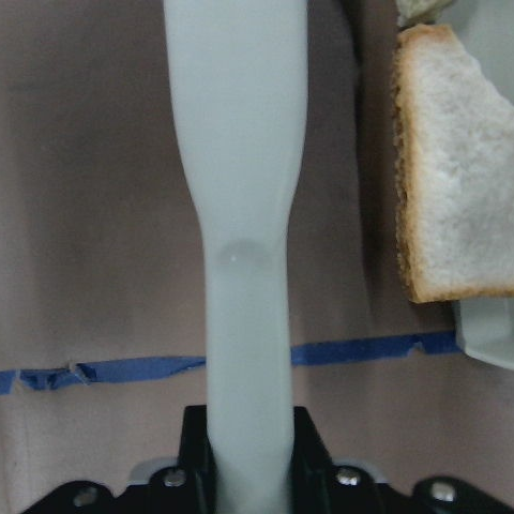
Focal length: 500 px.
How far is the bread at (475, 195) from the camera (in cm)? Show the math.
Actual size ~ 8.6 cm
Edges: (471, 56), (478, 294)
Size in pixels = sqrt((478 - 471)**2 + (294 - 56)**2) = 238 px
Distance = focal length * actual size / size in pixels = 500 * 8.6 / 238 = 18.1 cm
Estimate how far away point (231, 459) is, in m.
0.128
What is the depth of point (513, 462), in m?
0.230
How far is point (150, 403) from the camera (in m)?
0.216
